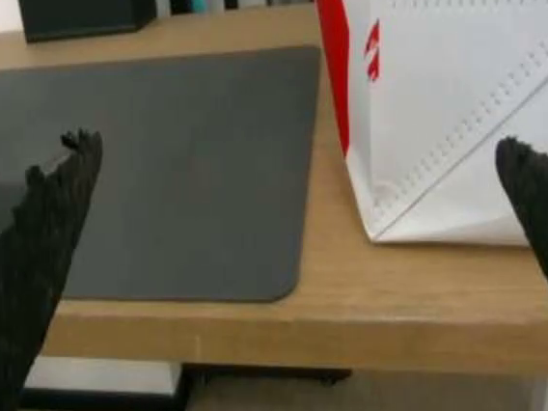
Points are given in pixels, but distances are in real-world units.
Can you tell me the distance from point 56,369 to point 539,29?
1351 mm

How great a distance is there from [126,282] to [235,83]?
28.4 centimetres

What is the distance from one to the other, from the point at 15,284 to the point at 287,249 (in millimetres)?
192

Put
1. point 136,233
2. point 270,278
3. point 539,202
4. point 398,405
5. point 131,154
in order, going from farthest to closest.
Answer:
point 398,405
point 131,154
point 136,233
point 270,278
point 539,202

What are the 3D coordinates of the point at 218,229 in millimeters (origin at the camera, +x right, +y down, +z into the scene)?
(-35, 11, 297)

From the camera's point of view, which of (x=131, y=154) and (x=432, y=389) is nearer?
(x=131, y=154)

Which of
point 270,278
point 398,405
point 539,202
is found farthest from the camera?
point 398,405

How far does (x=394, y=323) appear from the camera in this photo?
0.225m

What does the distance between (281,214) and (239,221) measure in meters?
0.027

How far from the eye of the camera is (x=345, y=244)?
10.60 inches

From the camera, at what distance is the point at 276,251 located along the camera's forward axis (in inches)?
10.69

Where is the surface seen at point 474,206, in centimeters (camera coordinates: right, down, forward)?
(9.7, 0.0, 23.3)

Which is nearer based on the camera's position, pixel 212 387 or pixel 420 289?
pixel 420 289

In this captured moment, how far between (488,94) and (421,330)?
3.45 inches

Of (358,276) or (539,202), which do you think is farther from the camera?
(358,276)

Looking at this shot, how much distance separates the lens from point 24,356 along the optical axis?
0.090 m

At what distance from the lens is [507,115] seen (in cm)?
21.7

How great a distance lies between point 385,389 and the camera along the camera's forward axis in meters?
1.293

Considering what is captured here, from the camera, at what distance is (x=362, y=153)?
0.256m

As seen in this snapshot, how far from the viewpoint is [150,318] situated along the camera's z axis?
246 millimetres

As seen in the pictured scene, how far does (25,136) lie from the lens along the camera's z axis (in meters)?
0.469

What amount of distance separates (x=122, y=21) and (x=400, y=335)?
2.232ft

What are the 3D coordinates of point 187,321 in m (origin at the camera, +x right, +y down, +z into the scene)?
(-0.044, 0.044, 0.243)
